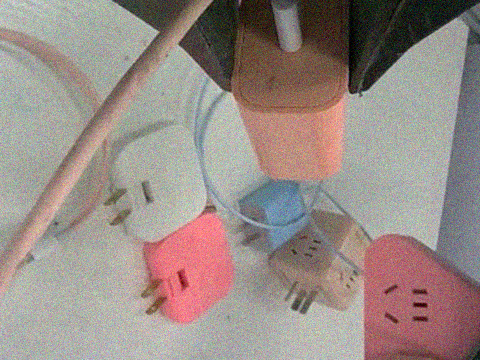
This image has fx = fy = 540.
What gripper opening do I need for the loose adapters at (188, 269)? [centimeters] about 5.7 cm
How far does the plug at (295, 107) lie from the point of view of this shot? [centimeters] about 12.4 cm
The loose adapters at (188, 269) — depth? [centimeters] about 34.4 cm
